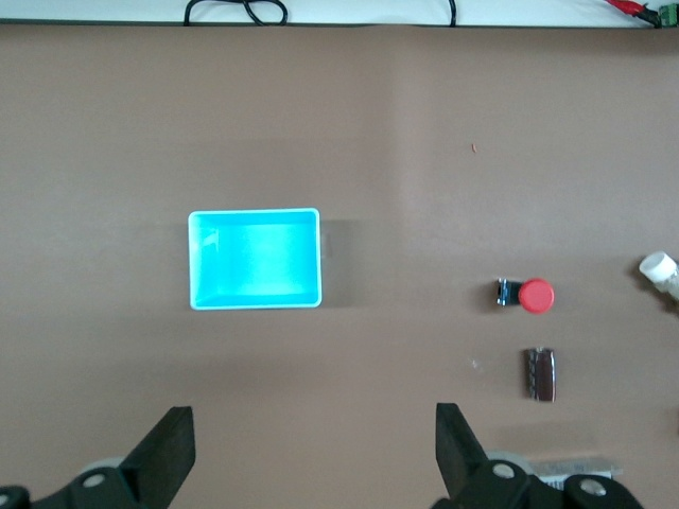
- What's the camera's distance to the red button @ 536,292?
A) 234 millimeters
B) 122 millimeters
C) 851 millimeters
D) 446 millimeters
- D
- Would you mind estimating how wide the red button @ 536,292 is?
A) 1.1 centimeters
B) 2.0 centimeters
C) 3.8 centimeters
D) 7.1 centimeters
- C
